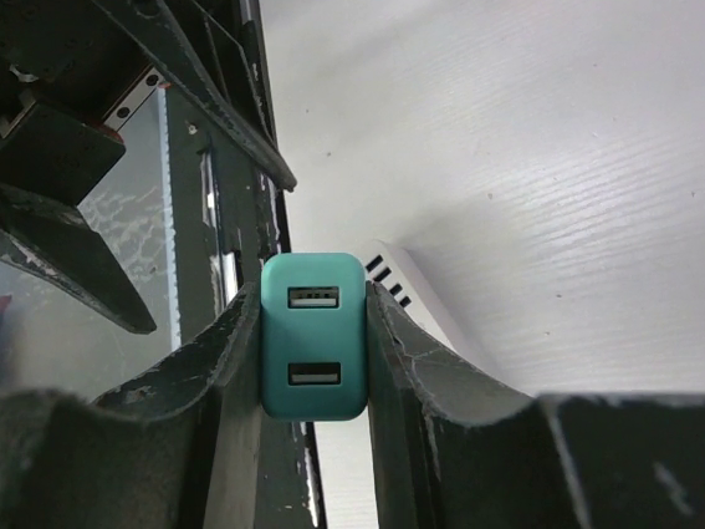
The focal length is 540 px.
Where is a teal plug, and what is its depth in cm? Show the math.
Position in the image: (313, 289)
Opposite edges: (314, 254), (314, 420)
Span in pixels = 420 - 254 = 166 px
Physical span ≈ 4.0 cm
Depth = focal length * physical span / span in pixels = 540 * 4.0 / 166 = 13.0 cm
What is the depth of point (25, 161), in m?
0.220
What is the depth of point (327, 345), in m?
0.128
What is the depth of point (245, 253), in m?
0.426
